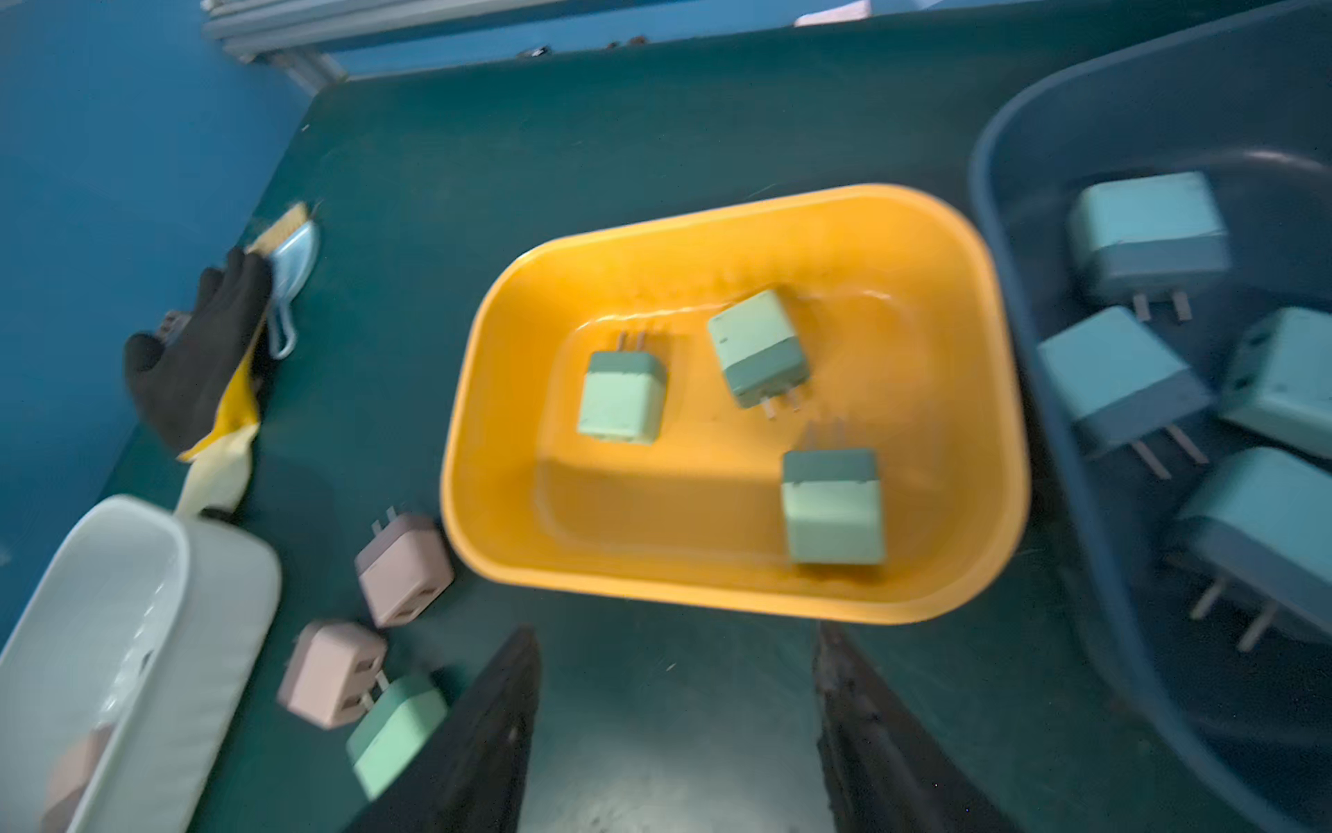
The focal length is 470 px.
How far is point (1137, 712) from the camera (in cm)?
17.3
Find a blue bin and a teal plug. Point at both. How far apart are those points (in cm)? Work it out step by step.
Blue bin: at (1214, 99), depth ≈ 19.8 cm
Teal plug: at (626, 374), depth ≈ 25.8 cm
Difference across the image ≈ 27.7 cm
Depth difference = 25.8 - 19.8 = 6.0 cm
Distance = sqrt(difference across the image^2 + depth difference^2) = sqrt(27.7^2 + 6.0^2) = 28.3 cm
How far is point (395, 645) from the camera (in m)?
0.288
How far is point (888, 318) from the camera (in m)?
0.245
